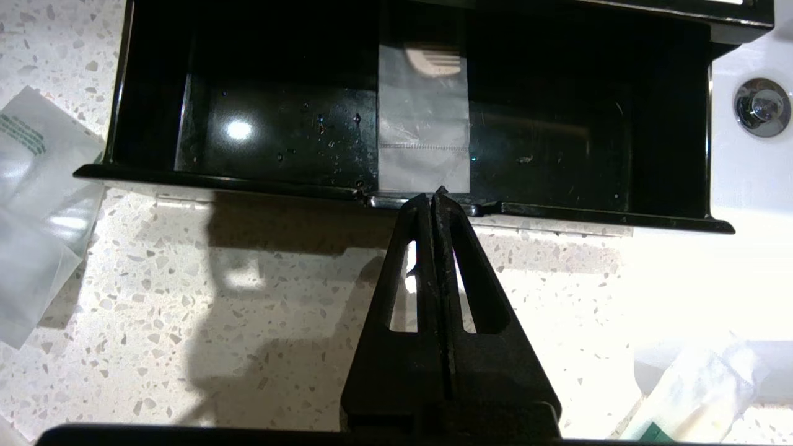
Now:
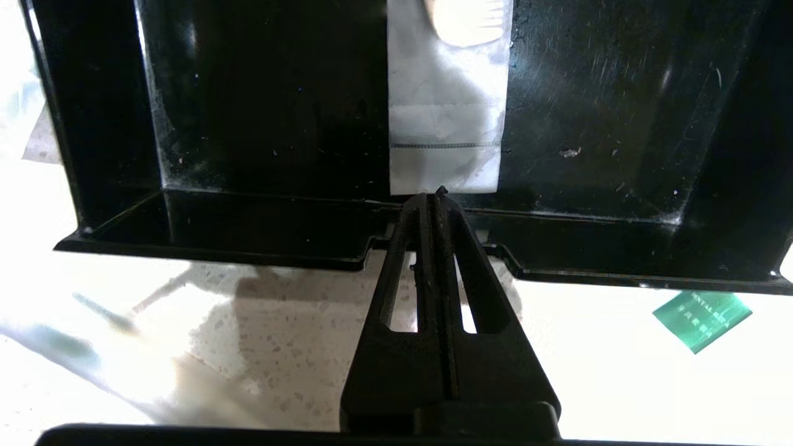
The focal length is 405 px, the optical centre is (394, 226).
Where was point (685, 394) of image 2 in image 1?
out of view
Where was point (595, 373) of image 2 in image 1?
out of view
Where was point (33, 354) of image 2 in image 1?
out of view
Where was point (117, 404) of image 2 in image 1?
out of view
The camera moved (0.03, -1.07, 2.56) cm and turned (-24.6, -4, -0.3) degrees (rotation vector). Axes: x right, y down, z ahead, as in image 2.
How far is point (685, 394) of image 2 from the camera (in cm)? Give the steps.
In image 1: out of view, so can't triangulate
Estimated depth ≈ 19.2 cm
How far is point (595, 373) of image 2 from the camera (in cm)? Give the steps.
In image 1: out of view, so can't triangulate
Estimated depth ≈ 18.5 cm
